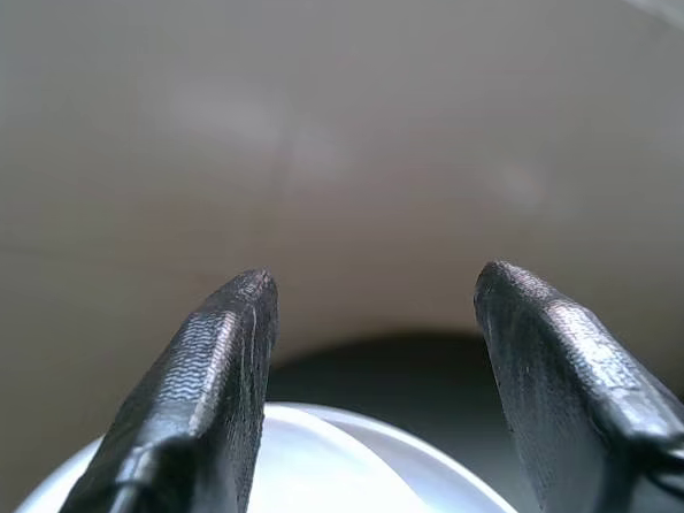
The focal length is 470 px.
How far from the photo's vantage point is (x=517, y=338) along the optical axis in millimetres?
83

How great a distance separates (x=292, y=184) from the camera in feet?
1.018

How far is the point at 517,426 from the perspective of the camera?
0.085 m

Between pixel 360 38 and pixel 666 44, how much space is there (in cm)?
20.2

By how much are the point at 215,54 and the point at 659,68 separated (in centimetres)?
28.6

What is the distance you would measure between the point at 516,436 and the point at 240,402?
0.166 feet

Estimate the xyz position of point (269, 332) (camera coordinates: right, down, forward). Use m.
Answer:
(-0.015, 0.016, 0.095)

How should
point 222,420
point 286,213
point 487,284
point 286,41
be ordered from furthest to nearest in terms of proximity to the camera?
point 286,213 → point 286,41 → point 487,284 → point 222,420

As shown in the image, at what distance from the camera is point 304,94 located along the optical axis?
0.276 meters

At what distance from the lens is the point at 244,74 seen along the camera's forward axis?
10.37 inches

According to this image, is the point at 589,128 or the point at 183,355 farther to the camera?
the point at 589,128

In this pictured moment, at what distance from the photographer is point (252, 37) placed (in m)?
0.253

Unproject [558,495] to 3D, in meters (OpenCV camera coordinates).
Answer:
(0.032, 0.036, 0.070)

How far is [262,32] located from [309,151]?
0.246 ft

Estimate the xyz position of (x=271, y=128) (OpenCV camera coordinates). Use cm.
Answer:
(-4.3, -7.9, 28.5)

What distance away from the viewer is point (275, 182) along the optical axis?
0.308 meters

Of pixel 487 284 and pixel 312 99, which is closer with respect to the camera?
pixel 487 284

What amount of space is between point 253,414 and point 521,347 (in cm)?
4.7

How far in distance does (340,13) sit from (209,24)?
0.234 ft

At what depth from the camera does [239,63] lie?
0.852 feet

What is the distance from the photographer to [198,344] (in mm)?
68

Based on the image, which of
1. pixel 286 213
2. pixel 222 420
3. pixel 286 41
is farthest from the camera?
pixel 286 213

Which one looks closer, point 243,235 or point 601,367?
point 601,367
